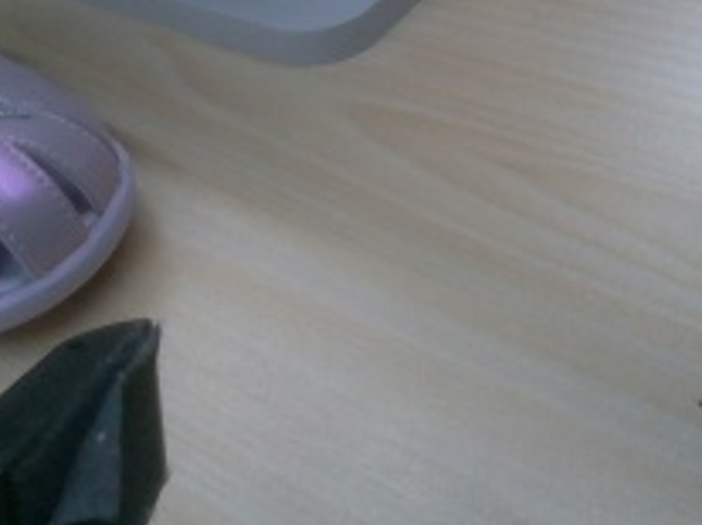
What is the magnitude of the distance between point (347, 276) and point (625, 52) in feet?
0.368

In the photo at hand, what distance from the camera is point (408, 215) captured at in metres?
0.186

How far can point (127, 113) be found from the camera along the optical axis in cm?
23.1

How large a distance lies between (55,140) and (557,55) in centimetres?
14.2

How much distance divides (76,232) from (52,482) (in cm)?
10.6

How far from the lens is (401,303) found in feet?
0.553

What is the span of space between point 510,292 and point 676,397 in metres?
0.042

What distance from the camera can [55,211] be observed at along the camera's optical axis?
0.528 ft

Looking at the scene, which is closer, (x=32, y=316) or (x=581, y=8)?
(x=32, y=316)

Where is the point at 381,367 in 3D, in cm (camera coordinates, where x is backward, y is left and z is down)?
(-15.8, -0.7, 2.3)

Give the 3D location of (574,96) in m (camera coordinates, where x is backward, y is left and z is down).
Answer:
(-0.208, -0.063, -0.046)

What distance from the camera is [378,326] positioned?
6.50 inches

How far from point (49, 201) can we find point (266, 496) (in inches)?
3.07

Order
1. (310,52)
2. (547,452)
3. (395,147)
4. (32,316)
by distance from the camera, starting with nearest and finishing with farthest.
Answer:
(547,452) < (32,316) < (395,147) < (310,52)

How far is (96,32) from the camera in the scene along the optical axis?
265mm

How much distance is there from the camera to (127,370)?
0.082m

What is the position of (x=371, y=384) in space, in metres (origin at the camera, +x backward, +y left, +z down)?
(-0.156, -0.004, 0.026)

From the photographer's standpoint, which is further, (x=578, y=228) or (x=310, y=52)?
(x=310, y=52)

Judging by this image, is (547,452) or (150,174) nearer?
(547,452)

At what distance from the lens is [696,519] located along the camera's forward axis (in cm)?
12.7

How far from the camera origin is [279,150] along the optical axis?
0.210 meters

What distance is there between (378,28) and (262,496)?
0.507 ft

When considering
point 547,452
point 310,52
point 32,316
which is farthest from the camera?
point 310,52
